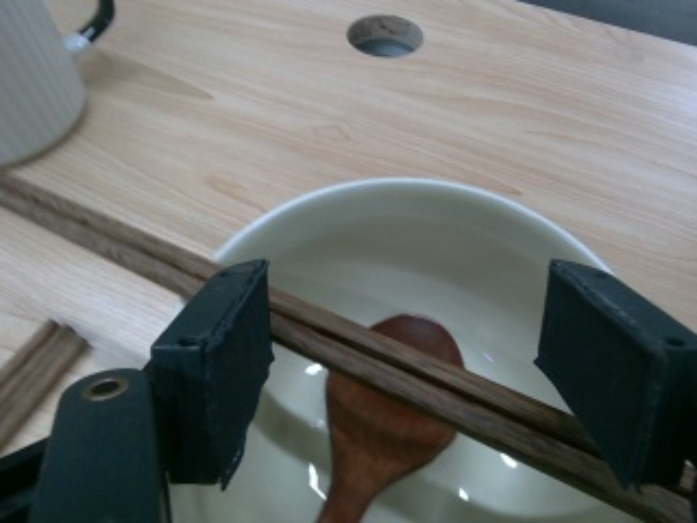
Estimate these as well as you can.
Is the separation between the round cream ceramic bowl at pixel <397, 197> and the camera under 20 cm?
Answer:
Yes
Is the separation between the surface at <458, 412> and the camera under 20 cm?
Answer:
Yes
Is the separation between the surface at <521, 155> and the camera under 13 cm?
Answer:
No
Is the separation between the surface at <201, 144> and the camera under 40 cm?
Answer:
Yes
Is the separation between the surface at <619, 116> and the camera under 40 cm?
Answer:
Yes
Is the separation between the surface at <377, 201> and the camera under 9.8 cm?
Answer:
No
